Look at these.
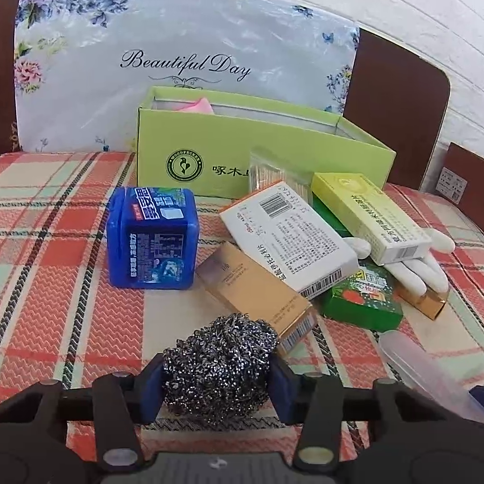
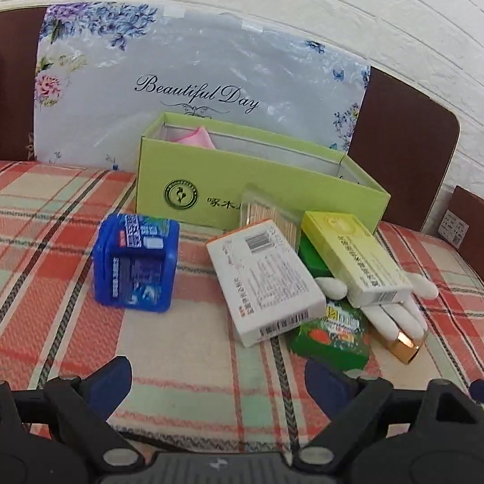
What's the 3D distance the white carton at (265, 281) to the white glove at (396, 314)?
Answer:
12.3 centimetres.
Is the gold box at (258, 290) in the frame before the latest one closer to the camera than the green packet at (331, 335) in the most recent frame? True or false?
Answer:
True.
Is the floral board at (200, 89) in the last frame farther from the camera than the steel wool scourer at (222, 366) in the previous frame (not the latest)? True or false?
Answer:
True.
